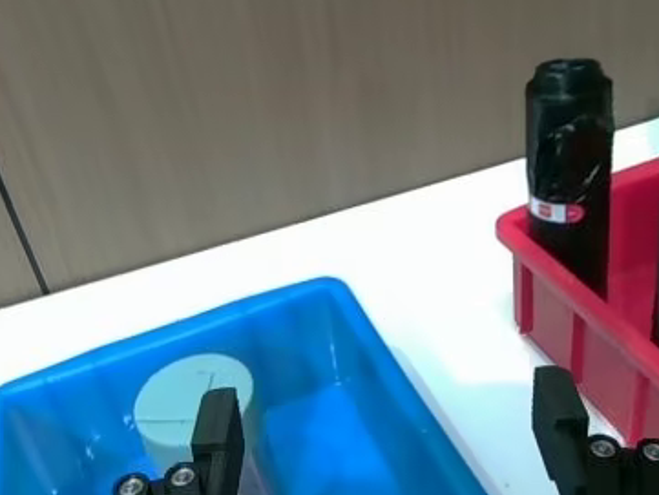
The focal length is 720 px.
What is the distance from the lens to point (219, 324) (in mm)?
366

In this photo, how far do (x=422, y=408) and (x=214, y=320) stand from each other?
0.120m

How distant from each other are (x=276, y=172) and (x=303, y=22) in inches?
4.44

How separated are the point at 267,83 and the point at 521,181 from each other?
22.3 centimetres

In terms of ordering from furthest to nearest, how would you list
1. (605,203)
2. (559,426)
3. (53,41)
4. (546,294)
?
(53,41), (546,294), (605,203), (559,426)

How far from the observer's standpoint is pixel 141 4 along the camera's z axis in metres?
0.441

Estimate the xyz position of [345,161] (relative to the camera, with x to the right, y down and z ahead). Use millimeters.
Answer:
(13, -66, 547)

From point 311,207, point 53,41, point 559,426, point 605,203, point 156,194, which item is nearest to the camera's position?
point 559,426

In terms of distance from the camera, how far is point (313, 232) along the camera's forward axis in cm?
54.8

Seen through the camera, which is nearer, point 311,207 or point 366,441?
point 366,441

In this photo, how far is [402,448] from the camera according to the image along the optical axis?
326 millimetres

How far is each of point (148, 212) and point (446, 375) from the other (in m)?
0.239

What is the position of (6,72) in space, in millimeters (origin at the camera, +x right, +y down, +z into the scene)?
(-198, -107, 436)

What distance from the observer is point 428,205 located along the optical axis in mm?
560

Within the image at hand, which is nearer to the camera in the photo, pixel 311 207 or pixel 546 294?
pixel 546 294

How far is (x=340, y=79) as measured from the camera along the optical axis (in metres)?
0.509

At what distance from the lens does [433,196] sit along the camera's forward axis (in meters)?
0.572

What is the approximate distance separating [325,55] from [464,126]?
0.136 m

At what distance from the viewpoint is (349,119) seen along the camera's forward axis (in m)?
0.529

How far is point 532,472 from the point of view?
1.170 ft

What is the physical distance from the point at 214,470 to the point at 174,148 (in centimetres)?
35.4

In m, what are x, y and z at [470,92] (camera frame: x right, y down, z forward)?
(0.110, -0.121, 0.550)

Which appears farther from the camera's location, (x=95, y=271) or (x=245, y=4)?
(x=95, y=271)
